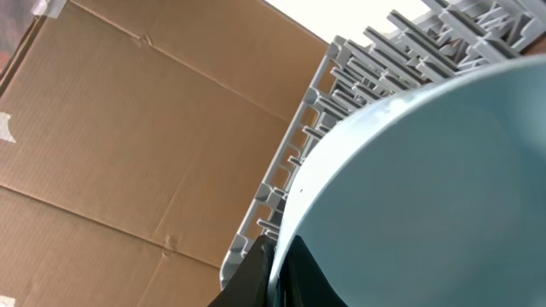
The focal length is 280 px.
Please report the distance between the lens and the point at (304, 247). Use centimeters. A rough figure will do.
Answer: 8
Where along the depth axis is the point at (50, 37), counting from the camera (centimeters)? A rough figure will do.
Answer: 53
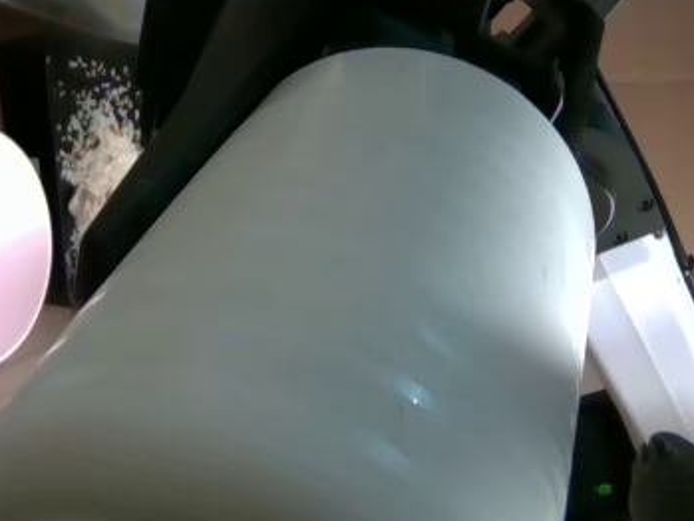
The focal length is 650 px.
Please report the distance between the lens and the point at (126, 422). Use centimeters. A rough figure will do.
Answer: 5
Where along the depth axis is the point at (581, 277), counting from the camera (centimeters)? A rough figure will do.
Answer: 10
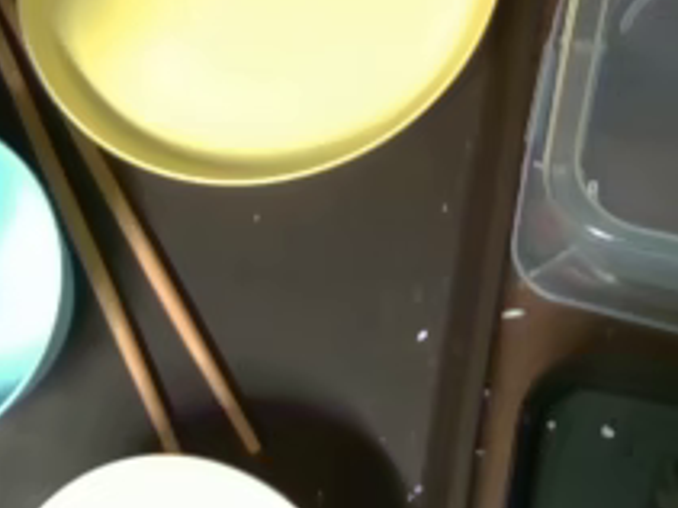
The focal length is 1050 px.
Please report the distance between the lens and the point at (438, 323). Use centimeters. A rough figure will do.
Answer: 38
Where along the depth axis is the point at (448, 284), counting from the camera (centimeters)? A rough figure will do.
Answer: 38
